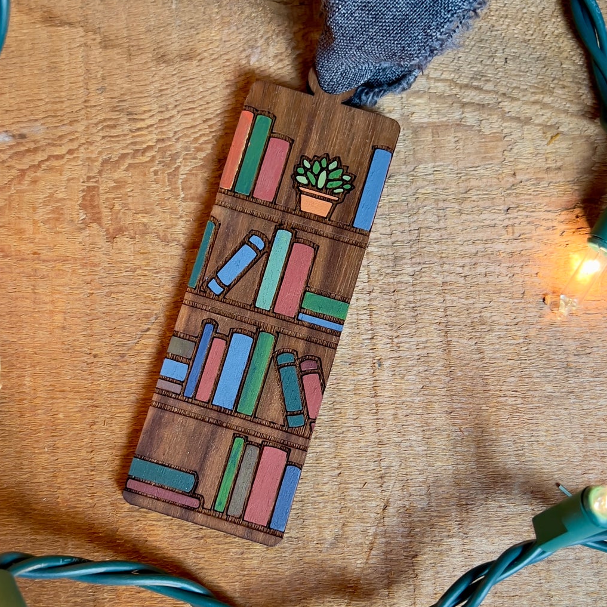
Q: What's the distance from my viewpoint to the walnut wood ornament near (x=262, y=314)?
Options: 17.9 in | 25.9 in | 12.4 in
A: 12.4 in
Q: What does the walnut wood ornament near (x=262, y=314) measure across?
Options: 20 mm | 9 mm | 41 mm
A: 41 mm
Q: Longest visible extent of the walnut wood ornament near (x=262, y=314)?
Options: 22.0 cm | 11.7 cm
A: 11.7 cm
